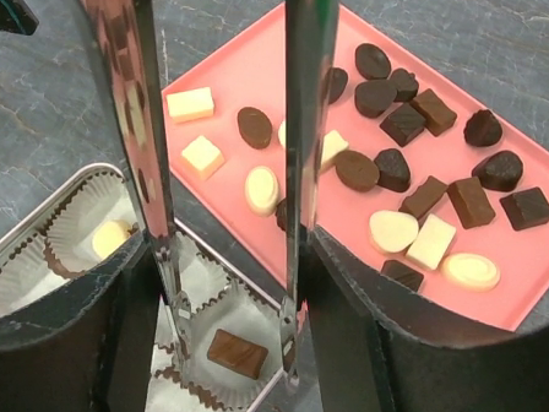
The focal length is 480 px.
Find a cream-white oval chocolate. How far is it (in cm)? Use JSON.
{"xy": [261, 186], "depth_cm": 35.4}
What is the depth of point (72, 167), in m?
0.385
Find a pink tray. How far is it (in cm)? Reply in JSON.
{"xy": [243, 72], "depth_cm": 41.7}
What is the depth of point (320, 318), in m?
0.119
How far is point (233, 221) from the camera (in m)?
0.357
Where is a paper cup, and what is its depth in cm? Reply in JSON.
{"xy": [25, 281], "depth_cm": 32.0}
